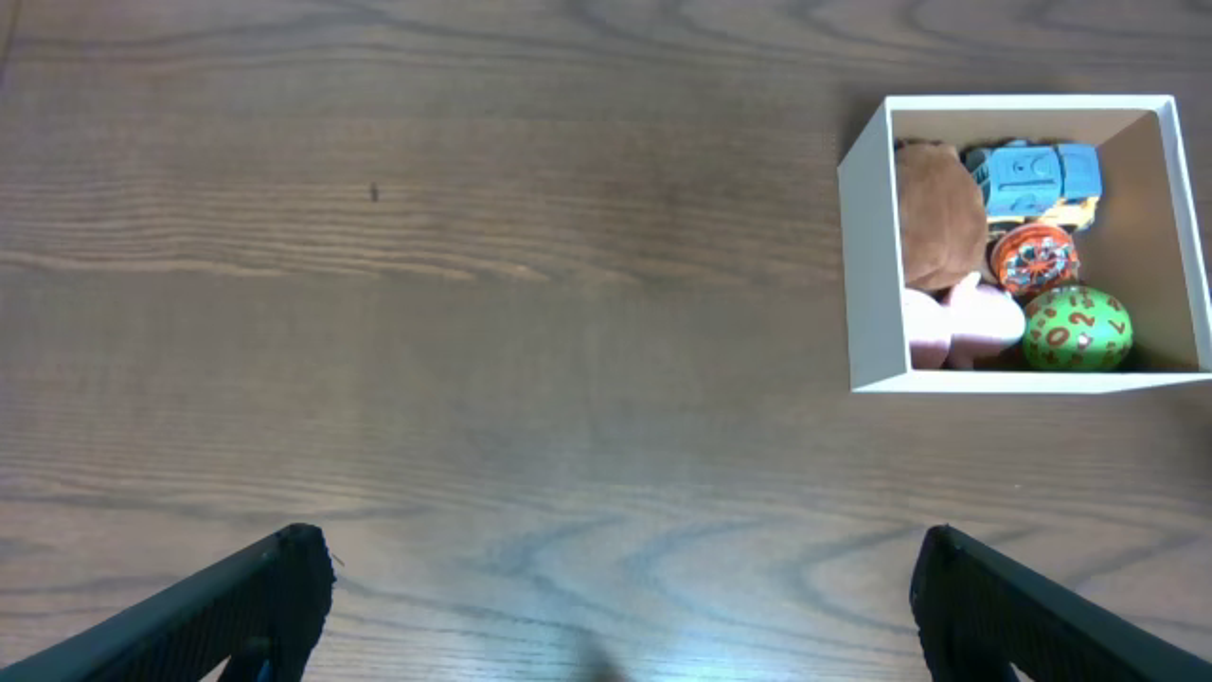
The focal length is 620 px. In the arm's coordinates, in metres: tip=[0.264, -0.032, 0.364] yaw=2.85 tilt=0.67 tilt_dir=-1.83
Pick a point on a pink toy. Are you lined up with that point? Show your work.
Pink toy: pixel (961, 330)
Where the gripper would land if lowered straight down: (619, 490)
Offset right in the image ~ 0.239 m
Offset up in the image ~ 0.114 m
Image right, in the arm's axes = (cos(yaw), sin(yaw)) = (cos(2.85), sin(2.85)) = (-0.958, 0.287)
Image up, in the arm's axes = (-sin(yaw), cos(yaw)) = (-0.287, -0.958)
Move = offset right * image right + offset up * image up = 0.239 * (-0.958, 0.287) + 0.114 * (-0.287, -0.958) = (-0.262, -0.041) m
New position = tip + move = (0.264, -0.032) + (-0.262, -0.041) = (0.002, -0.073) m
Distance to move = sqrt((-0.262)**2 + (-0.041)**2) = 0.265 m
Lined up (within 0.02 m)? 0.265 >= 0.02, so no
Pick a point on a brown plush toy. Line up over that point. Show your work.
Brown plush toy: pixel (944, 230)
Where the gripper would land if lowered straight down: (619, 490)
Offset right in the image ~ 0.217 m
Offset up in the image ~ 0.175 m
Image right, in the arm's axes = (cos(yaw), sin(yaw)) = (cos(2.85), sin(2.85)) = (-0.958, 0.287)
Image up, in the arm's axes = (-sin(yaw), cos(yaw)) = (-0.287, -0.958)
Move = offset right * image right + offset up * image up = 0.217 * (-0.958, 0.287) + 0.175 * (-0.287, -0.958) = (-0.258, -0.105) m
New position = tip + move = (0.264, -0.032) + (-0.258, -0.105) = (0.006, -0.137) m
Distance to move = sqrt((-0.258)**2 + (-0.105)**2) = 0.279 m
Lined up already (within 0.02 m)? 0.279 >= 0.02, so no
